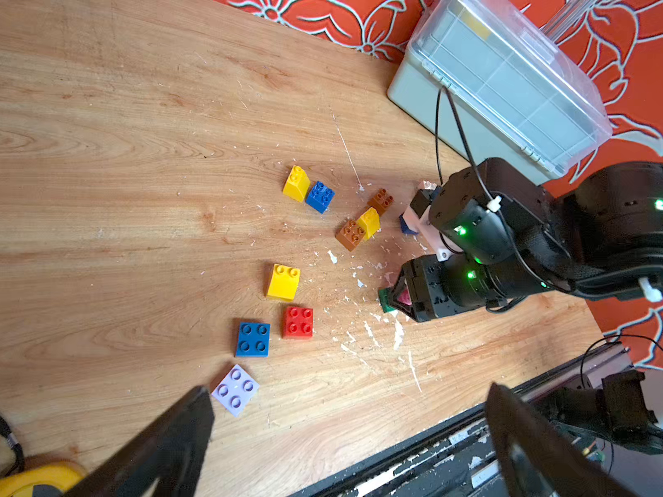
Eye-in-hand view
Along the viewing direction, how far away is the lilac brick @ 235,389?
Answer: It's about 27.9 cm away.
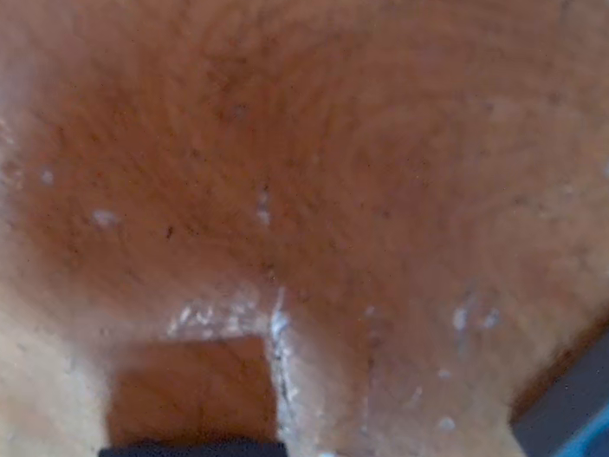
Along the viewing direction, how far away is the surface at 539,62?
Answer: It's about 8.5 cm away.
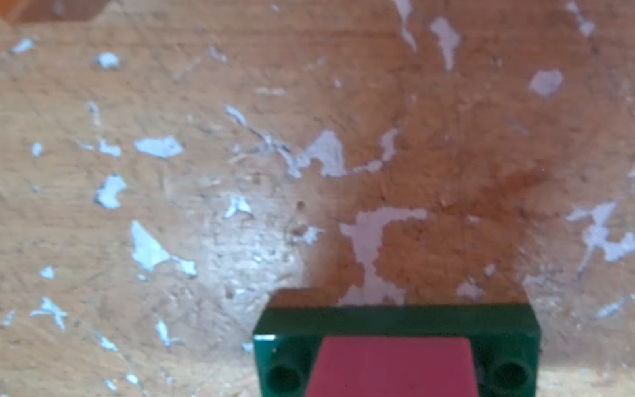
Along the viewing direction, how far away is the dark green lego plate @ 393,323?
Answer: It's about 9.8 cm away.
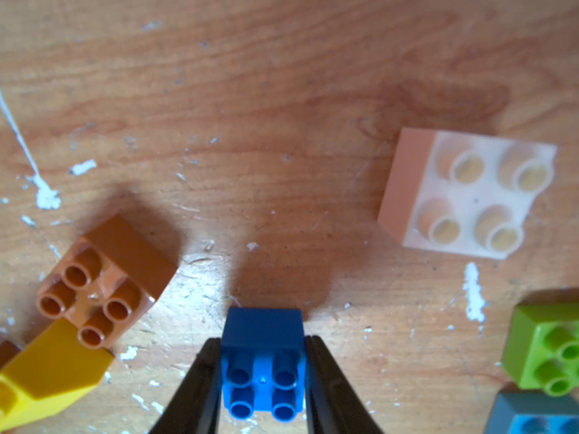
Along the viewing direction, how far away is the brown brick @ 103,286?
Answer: It's about 7.5 cm away.
